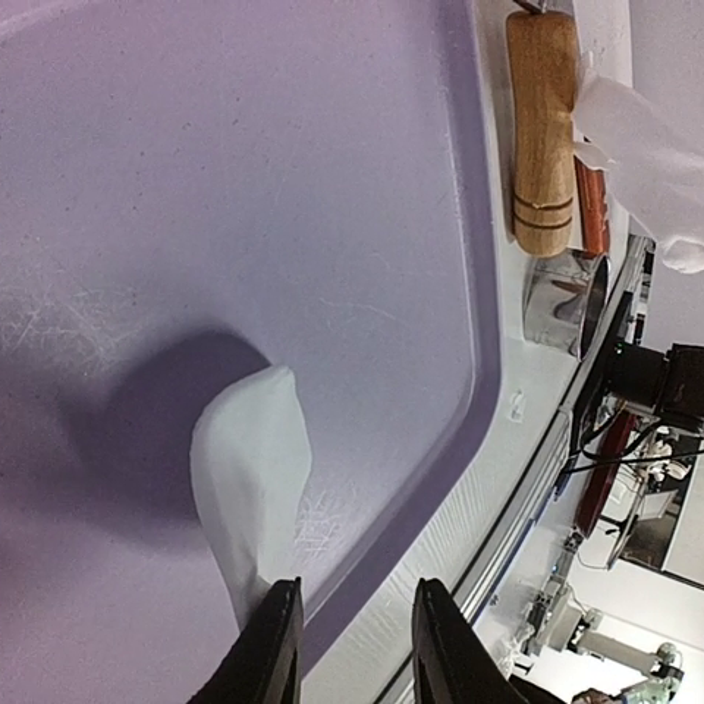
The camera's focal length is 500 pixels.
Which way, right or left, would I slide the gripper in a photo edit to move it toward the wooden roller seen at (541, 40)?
right
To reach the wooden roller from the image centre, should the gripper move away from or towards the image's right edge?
towards
